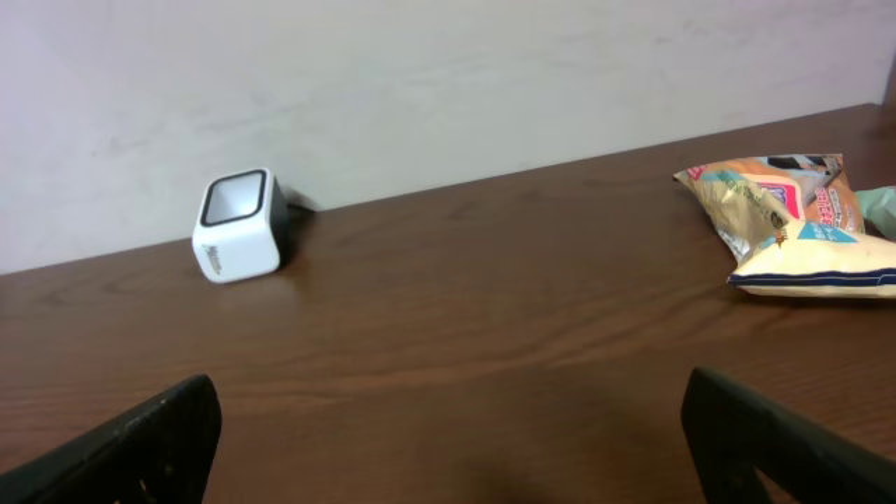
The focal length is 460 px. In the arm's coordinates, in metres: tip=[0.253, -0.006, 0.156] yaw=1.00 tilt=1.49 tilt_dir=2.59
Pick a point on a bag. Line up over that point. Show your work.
Bag: pixel (798, 226)
Spot straight below the gripper: below the picture
Error right in the picture ≈ 0.211 m
Error up in the picture ≈ 0.196 m
Picture right, in the arm's axes = (cos(yaw), sin(yaw)) = (cos(1.00), sin(1.00)) = (0.540, 0.841)
Picture up, in the arm's axes = (-sin(yaw), cos(yaw)) = (-0.841, 0.540)
Move = error right × picture right + error up × picture up = 0.211 × (0.540, 0.841) + 0.196 × (-0.841, 0.540) = (-0.051, 0.283) m
Target = tip + move = (0.253, -0.006) + (-0.051, 0.283) = (0.202, 0.277) m
Distance to move = √((-0.051)² + 0.283²) = 0.288 m
Lined up before moving (within 0.02 m)? 0.288 ≥ 0.02, so no
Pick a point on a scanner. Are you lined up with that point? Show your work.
Scanner: pixel (241, 226)
Spot straight below the gripper: below the picture
Error right in the picture ≈ -0.238 m
Error up in the picture ≈ 0.357 m
Picture right, in the arm's axes = (cos(yaw), sin(yaw)) = (cos(1.00), sin(1.00)) = (0.540, 0.841)
Picture up, in the arm's axes = (-sin(yaw), cos(yaw)) = (-0.841, 0.540)
Move = error right × picture right + error up × picture up = -0.238 × (0.540, 0.841) + 0.357 × (-0.841, 0.540) = (-0.429, -0.007) m
Target = tip + move = (0.253, -0.006) + (-0.429, -0.007) = (-0.176, -0.013) m
Distance to move = √((-0.429)² + (-0.007)²) = 0.429 m
Lined up (within 0.02 m)? 0.429 ≥ 0.02, so no
